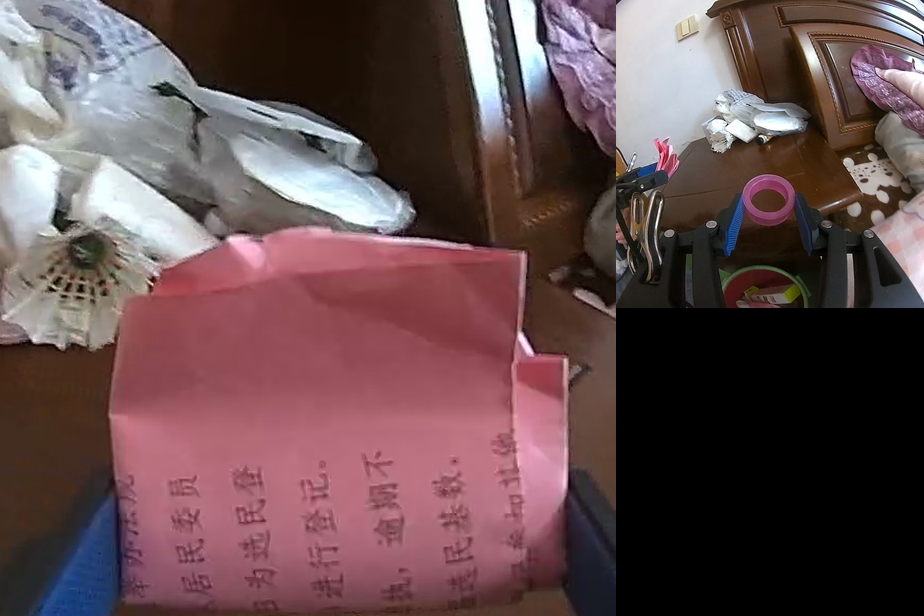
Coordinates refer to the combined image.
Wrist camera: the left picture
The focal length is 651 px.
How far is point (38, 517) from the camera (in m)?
0.184
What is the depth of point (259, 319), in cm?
10.6
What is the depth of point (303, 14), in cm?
45.1
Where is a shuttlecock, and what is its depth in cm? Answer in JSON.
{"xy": [80, 285], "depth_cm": 26.8}
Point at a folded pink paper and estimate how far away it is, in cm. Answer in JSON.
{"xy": [332, 420], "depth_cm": 10.4}
